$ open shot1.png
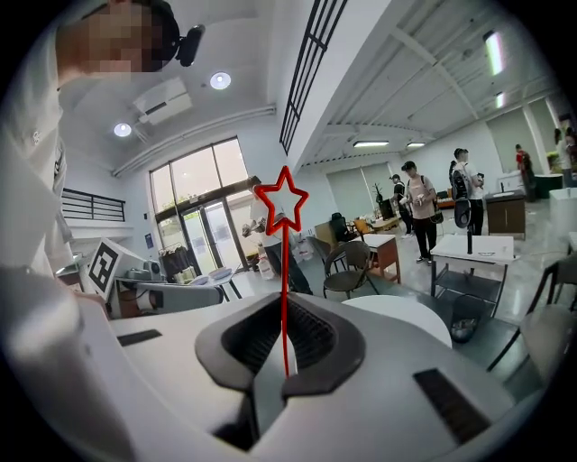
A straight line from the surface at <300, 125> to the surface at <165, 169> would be 4.9 meters long.
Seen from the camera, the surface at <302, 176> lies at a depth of 4.2 meters.
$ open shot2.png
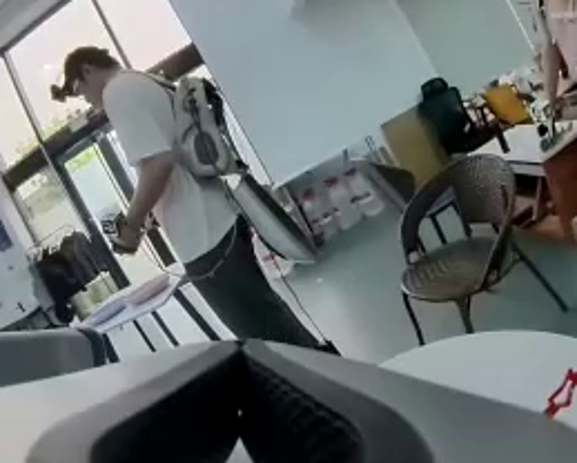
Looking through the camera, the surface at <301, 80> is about 3.7 meters away.
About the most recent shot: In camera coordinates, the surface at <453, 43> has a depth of 3.8 meters.
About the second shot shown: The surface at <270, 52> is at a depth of 3.6 meters.
